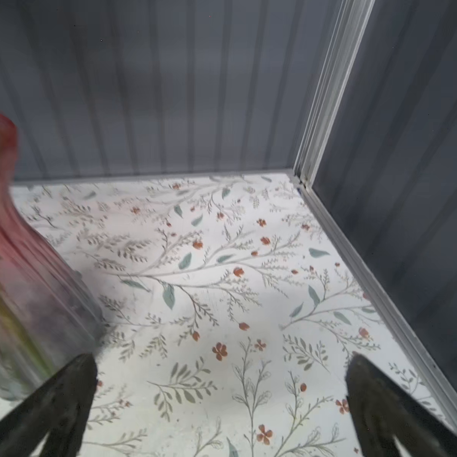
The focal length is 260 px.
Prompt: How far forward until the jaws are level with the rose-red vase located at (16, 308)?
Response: about 2.8 in

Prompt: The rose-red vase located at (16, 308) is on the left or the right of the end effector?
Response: left

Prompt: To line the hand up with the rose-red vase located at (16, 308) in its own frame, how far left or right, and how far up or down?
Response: left: 5.4 in; down: 1.6 in

